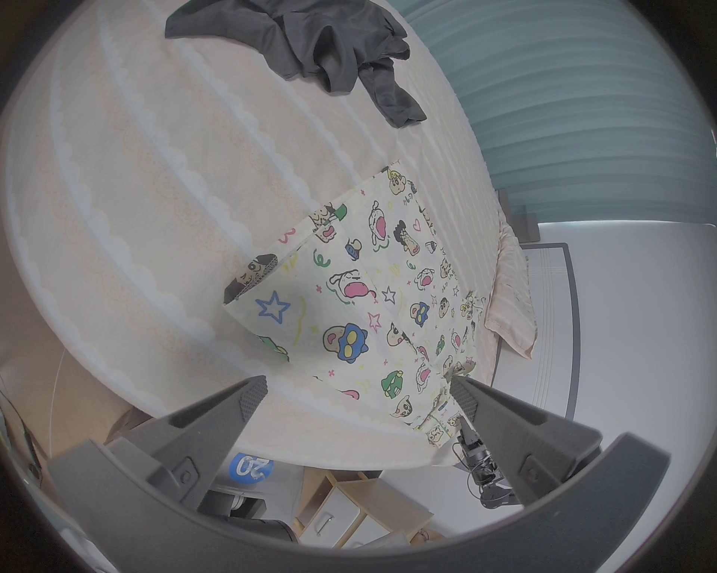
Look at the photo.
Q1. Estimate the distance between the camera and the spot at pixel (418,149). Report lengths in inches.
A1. 13.1 inches

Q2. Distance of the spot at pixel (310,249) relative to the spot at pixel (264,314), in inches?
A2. 2.8 inches

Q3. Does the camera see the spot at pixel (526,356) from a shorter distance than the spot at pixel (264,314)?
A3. no

